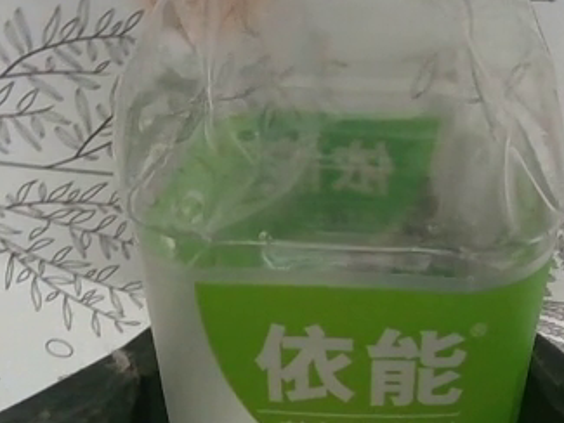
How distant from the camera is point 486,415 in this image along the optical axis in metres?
0.086

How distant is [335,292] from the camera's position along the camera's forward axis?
7.8 centimetres

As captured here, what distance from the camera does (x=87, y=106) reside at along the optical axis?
0.136 m

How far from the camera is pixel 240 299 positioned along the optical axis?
0.259ft

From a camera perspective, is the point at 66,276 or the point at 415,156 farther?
the point at 66,276

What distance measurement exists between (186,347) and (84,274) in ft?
0.257

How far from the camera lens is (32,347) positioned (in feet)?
0.554

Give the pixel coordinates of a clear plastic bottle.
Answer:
[347, 156]

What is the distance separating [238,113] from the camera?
0.084m

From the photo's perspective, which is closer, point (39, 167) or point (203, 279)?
point (203, 279)

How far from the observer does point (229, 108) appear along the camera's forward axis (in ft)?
0.280

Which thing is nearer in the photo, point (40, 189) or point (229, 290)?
point (229, 290)

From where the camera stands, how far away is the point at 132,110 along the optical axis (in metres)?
0.125

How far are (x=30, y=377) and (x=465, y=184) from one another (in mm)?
135

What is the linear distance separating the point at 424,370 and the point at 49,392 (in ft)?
0.171

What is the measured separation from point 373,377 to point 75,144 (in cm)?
8.6

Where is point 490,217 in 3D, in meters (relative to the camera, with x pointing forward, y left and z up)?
(0.079, -0.025, -0.001)

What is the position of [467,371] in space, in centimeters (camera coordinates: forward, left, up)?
(8.2, -2.3, -2.0)
